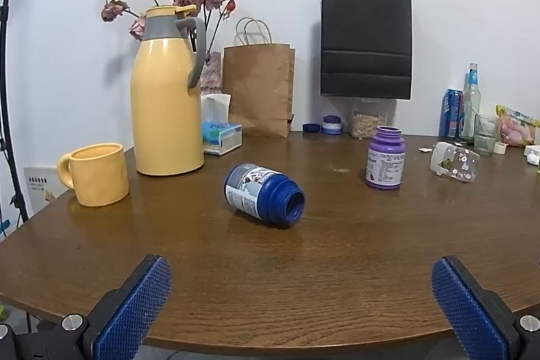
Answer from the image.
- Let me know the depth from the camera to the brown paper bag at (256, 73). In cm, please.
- 83.9 centimetres
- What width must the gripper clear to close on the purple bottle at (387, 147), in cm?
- 6.2 centimetres
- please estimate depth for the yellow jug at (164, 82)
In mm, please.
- 474 millimetres
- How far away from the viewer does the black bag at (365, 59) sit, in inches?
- 30.7 inches
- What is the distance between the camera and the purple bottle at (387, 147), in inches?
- 19.0 inches
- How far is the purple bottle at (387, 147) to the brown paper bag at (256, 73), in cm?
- 50.0 centimetres
